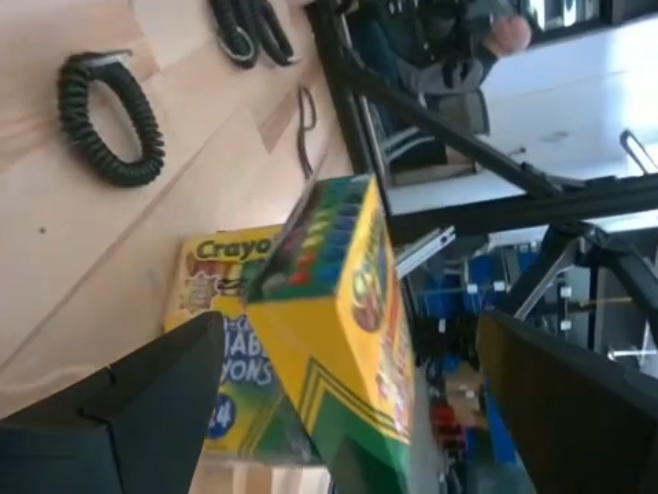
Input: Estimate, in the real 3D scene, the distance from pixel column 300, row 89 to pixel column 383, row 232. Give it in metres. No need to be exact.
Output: About 0.29 m.
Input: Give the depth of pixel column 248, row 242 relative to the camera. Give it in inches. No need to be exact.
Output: 8 in.
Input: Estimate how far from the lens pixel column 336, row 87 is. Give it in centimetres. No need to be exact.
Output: It's about 51 cm away.
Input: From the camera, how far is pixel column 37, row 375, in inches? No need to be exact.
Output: The depth is 6 in.
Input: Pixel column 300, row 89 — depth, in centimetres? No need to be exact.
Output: Maybe 41 cm.
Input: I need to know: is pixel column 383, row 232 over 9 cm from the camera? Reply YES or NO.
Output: YES
